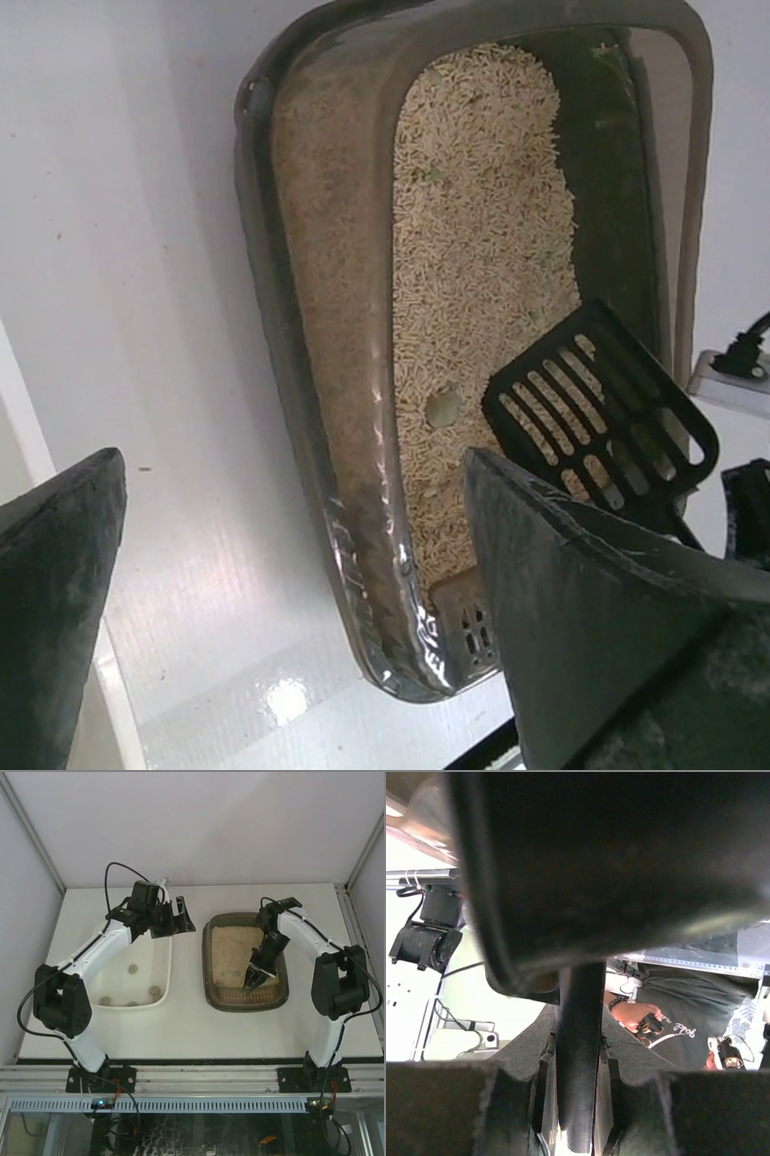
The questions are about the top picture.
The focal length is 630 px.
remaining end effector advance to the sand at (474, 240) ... 8.8 inches.
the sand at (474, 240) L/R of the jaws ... Right.
